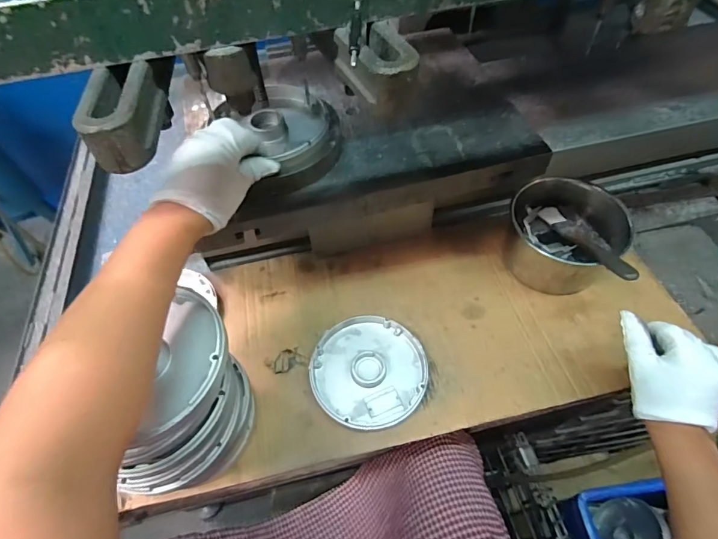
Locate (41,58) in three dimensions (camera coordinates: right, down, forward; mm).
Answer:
(-164, -109, 210)

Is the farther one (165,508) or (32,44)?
(165,508)

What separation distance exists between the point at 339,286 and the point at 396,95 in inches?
15.33

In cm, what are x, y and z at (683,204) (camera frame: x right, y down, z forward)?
(51.8, -10.3, 65.1)

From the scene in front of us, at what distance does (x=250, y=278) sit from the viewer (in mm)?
598

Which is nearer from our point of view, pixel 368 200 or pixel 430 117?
pixel 368 200

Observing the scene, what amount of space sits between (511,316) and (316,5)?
448 millimetres

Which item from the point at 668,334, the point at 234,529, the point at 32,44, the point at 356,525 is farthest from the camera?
the point at 356,525

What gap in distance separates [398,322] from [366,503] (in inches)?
13.10

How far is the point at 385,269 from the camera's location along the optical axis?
0.60 m

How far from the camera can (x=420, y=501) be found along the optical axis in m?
0.55

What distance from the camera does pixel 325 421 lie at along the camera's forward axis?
478mm

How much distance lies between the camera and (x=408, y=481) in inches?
22.57

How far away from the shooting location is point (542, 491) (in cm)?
71.7

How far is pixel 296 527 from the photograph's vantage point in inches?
25.28

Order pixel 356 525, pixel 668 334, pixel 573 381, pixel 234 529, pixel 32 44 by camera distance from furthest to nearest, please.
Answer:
pixel 356 525, pixel 234 529, pixel 573 381, pixel 668 334, pixel 32 44

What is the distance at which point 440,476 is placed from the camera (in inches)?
22.26

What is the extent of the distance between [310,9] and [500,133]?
329mm

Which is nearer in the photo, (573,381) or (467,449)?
(573,381)

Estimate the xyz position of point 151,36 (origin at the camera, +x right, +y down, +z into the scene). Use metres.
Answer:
(-0.110, -0.123, 0.215)

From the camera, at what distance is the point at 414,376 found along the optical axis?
498 millimetres

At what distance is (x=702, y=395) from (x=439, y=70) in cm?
49.5

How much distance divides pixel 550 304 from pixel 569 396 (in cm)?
13.1
